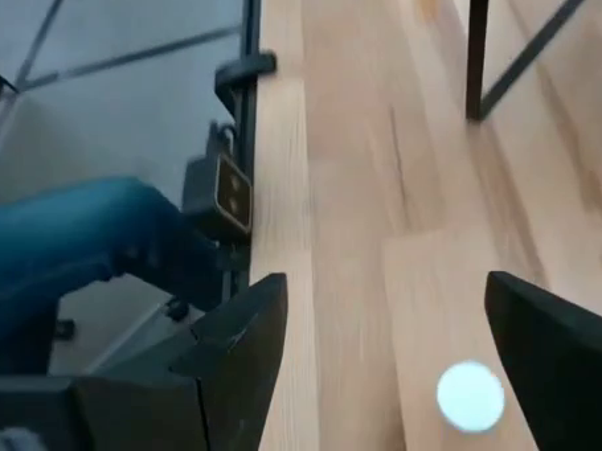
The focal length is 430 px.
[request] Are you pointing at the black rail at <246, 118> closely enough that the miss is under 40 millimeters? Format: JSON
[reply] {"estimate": false}
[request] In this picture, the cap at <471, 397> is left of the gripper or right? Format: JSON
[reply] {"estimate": "right"}
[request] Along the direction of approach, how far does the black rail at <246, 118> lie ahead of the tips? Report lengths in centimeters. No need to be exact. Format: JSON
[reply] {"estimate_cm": 27}
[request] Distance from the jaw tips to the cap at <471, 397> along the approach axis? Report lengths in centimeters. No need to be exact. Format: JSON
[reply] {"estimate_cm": 4}
